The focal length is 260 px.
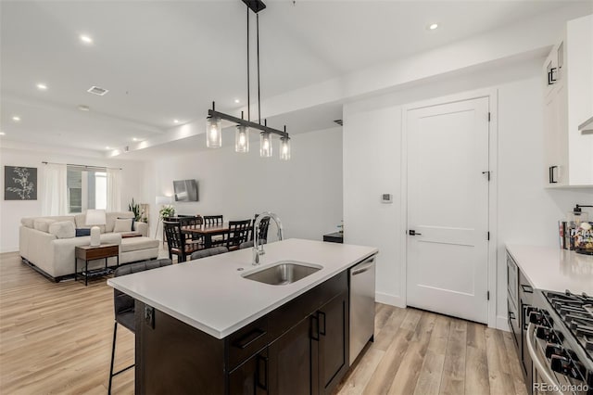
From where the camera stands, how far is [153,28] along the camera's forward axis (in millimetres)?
2438

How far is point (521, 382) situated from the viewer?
1893 mm

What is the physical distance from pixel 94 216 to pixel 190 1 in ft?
17.9

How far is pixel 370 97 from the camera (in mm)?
3375

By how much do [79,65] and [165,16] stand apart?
160 cm

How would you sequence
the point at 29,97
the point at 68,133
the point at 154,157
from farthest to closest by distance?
the point at 154,157 > the point at 68,133 > the point at 29,97

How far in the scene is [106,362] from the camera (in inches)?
85.1

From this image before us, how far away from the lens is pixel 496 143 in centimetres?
265

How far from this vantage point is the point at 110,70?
10.5ft

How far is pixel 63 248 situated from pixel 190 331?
4.52 meters

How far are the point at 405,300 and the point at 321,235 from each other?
2.02 meters

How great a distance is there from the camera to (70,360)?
7.20ft

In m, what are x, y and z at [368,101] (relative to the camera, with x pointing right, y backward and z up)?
(0.92, -3.40, 1.23)

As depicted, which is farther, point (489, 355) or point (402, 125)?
point (402, 125)

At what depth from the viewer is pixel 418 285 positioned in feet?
10.2

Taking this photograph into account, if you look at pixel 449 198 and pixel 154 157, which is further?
pixel 154 157

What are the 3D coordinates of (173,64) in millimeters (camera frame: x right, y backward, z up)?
(-1441, -3105, 1560)

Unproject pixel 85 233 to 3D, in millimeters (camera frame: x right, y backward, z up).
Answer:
(-4179, -5246, -707)

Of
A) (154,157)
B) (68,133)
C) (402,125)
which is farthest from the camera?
(154,157)

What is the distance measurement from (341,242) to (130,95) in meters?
3.83

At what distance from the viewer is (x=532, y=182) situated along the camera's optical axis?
2490 mm

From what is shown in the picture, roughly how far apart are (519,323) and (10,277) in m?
6.96

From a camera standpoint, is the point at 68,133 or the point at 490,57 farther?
the point at 68,133
